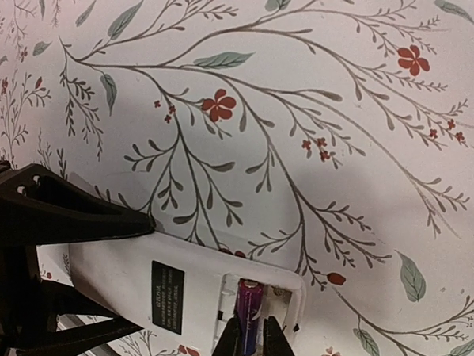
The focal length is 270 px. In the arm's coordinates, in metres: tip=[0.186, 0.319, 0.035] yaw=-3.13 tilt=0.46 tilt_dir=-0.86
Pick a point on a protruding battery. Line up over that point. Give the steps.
Protruding battery: at (249, 299)
Going straight down, the gripper lands at: (260, 310)
Offset right in the picture ≈ -0.005 m
Offset up in the picture ≈ 0.006 m
Picture right, in the arm's axes = (cos(yaw), sin(yaw)) = (cos(-3.13), sin(-3.13)) = (-1.000, -0.012)
Picture up, in the arm's axes = (-sin(yaw), cos(yaw)) = (0.012, -1.000)
Move = offset right * picture right + offset up * picture up = -0.005 * (-1.000, -0.012) + 0.006 * (0.012, -1.000) = (0.005, -0.006) m
Target = tip + move = (0.186, 0.319) + (0.005, -0.006) = (0.191, 0.313) m
Length of the move = sqrt(0.005^2 + (-0.006)^2) = 0.008 m
Lined up before the move (within 0.02 m)? 0.008 < 0.02, so yes
